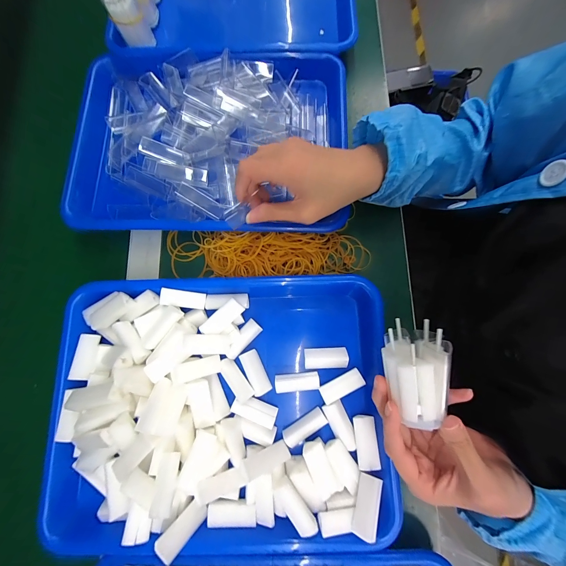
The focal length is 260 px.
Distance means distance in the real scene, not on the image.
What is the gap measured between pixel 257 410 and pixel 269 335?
0.08m

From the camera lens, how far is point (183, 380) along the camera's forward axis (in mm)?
244

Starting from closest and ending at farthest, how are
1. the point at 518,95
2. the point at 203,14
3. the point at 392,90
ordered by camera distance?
the point at 518,95, the point at 203,14, the point at 392,90

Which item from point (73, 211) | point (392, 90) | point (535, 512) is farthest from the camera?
point (392, 90)

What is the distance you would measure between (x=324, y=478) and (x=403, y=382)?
0.13m

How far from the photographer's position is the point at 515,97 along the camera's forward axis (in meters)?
0.25

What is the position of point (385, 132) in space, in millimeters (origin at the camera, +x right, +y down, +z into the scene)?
(92, -135, 229)

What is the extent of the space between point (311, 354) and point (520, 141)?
11.58 inches

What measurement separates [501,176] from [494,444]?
0.886 feet

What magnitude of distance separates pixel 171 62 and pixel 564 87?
41.5 cm

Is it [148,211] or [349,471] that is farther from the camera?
[148,211]

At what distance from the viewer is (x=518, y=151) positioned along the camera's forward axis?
0.831 feet

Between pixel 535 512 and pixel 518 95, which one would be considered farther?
pixel 518 95

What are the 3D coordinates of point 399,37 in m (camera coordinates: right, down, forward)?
(0.587, -1.235, 1.285)

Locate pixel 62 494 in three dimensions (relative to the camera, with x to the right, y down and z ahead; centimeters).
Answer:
(-22.3, 21.3, 25.8)

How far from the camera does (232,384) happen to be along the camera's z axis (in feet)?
0.87

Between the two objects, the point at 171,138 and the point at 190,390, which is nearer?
the point at 190,390

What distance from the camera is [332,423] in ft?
0.86

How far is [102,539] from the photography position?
0.766 ft

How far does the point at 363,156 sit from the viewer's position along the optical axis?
0.824 ft

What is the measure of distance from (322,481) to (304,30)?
0.61m

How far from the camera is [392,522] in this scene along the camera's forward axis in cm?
23.1

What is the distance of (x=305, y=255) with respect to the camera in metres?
0.30
